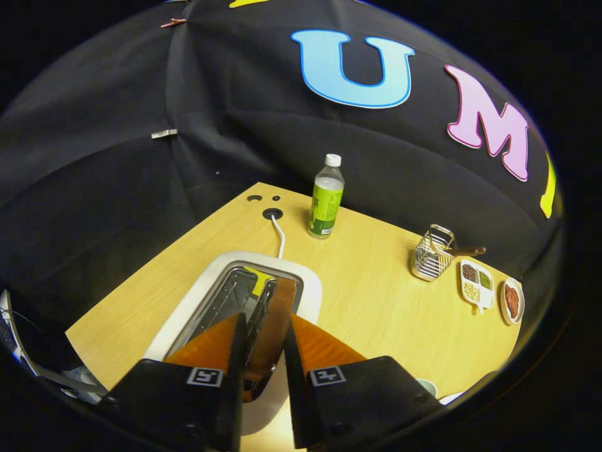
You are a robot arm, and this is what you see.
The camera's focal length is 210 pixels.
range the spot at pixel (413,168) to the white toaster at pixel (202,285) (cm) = 55.6
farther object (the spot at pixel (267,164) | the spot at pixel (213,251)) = spot at pixel (267,164)
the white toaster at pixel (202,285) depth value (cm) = 17.2
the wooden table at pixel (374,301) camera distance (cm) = 34.9
